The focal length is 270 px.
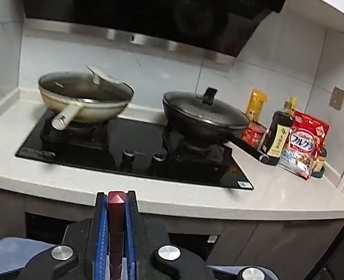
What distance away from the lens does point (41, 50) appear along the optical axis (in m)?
1.012

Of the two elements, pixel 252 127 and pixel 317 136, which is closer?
pixel 317 136

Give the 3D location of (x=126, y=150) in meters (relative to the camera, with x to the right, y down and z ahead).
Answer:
(-0.139, 0.031, 0.828)

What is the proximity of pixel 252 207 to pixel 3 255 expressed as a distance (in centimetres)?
68.3

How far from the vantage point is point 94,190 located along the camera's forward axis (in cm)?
66.7

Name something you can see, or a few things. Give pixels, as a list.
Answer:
- dark red chopstick (115,266)

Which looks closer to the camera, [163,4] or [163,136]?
[163,4]

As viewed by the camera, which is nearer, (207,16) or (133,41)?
(207,16)

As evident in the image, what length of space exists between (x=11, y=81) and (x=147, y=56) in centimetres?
58.5

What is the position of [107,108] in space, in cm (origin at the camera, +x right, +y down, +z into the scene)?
(-18.9, -9.6, 79.2)

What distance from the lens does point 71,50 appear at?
104.2cm

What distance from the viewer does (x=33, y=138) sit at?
0.792 m

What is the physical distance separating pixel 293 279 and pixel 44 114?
133.0cm

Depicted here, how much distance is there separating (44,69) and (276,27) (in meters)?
1.092

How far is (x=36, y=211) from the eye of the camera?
0.664 meters

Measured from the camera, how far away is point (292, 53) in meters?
1.240

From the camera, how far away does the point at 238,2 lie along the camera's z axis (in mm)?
846

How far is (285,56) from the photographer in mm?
1240
